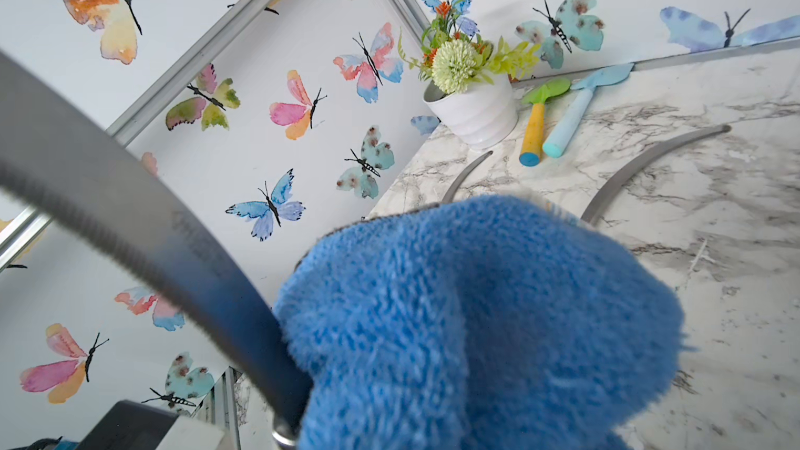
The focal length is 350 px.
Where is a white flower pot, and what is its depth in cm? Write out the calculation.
Pixel: (475, 115)
Edges: (439, 119), (518, 110)
Apparent size = sqrt((518 - 439)^2 + (119 - 110)^2) = 80 px
True size: about 12.4 cm
Depth = focal length * true size / apparent size = 350 * 12.4 / 80 = 54.2 cm
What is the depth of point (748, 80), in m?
0.346
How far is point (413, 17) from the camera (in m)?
0.728
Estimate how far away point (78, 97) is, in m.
0.540
